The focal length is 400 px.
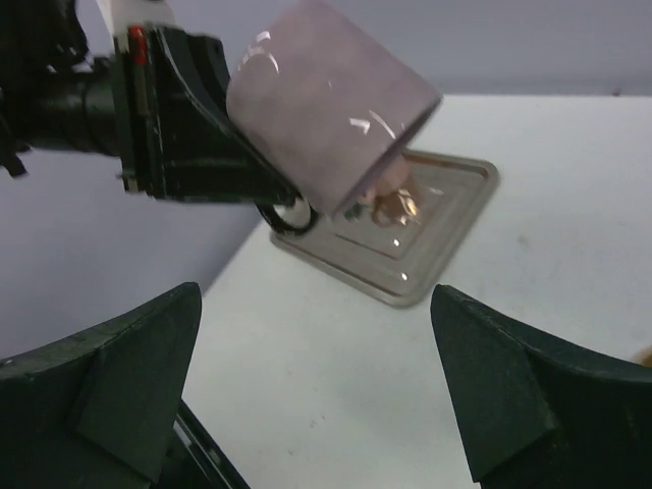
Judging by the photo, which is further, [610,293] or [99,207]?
[99,207]

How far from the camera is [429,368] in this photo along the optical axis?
0.466 meters

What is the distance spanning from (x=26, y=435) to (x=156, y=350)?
4.7cm

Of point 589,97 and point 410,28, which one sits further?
point 410,28

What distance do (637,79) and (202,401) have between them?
30.10 inches

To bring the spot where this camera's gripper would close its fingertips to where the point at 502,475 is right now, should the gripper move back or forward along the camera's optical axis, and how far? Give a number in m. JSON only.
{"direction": "back", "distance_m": 0.056}

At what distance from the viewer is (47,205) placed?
0.593 metres

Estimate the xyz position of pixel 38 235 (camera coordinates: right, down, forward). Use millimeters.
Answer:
(-436, -14, 595)

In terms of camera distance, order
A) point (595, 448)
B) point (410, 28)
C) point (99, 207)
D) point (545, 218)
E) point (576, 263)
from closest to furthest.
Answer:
point (595, 448), point (576, 263), point (545, 218), point (99, 207), point (410, 28)

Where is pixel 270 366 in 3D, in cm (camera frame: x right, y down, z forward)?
(-8.3, 17.6, 58.6)

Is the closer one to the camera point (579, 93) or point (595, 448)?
point (595, 448)

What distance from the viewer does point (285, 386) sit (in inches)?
21.74

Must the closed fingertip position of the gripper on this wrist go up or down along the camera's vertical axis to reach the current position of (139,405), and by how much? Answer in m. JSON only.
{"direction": "down", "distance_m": 0.021}

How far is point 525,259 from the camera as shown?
48.1 cm

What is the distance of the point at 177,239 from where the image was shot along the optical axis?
746 millimetres

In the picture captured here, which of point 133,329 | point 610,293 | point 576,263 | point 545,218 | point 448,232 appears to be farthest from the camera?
point 448,232

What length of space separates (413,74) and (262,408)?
1.625 ft

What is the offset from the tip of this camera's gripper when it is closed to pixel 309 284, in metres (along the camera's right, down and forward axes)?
(-0.026, 0.044, 0.489)

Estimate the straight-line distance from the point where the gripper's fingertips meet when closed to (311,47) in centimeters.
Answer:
10.7

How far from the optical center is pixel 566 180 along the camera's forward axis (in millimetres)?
511

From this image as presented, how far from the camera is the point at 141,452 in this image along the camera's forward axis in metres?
0.099

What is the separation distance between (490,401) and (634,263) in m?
0.425

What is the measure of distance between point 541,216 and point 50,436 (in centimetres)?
54.1

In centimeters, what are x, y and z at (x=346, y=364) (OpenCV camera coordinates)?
(2.5, 15.5, 52.3)

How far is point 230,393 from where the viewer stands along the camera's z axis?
594mm

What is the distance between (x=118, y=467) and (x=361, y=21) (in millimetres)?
809

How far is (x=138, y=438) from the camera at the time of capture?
98 millimetres
